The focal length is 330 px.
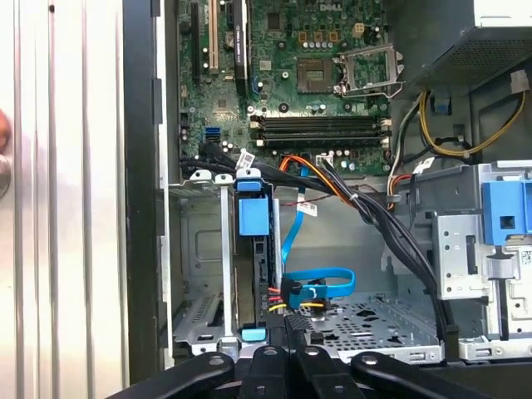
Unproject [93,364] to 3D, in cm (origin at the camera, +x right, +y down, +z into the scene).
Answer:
(-19.8, 18.6, 37.8)

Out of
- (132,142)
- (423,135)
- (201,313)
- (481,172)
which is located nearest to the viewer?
(132,142)

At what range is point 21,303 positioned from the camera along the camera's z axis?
37.5 centimetres

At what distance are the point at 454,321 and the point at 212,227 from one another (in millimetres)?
256

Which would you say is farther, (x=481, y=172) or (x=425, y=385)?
(x=481, y=172)

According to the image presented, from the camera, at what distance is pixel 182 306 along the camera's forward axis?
36.0 centimetres

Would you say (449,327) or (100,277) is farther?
(100,277)

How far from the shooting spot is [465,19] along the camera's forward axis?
257mm

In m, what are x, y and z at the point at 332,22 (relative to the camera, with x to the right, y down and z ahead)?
(0.080, -0.216, 0.389)

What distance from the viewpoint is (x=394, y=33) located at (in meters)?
0.386

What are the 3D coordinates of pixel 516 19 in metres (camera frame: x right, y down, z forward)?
(0.192, -0.142, 0.249)

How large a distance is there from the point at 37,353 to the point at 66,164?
22.1cm

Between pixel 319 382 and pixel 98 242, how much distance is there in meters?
0.356

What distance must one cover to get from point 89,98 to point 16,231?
17.8 centimetres

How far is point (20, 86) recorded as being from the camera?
38.9cm

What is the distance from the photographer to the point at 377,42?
0.389m

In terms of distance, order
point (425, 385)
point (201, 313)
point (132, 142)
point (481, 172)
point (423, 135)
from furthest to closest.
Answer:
point (423, 135), point (201, 313), point (481, 172), point (132, 142), point (425, 385)

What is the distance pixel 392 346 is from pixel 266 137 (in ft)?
0.781

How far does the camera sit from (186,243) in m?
0.385

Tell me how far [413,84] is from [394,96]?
0.034 meters

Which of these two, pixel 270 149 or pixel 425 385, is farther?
pixel 270 149

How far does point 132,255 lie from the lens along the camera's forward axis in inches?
8.43

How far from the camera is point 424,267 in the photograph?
27.3 cm
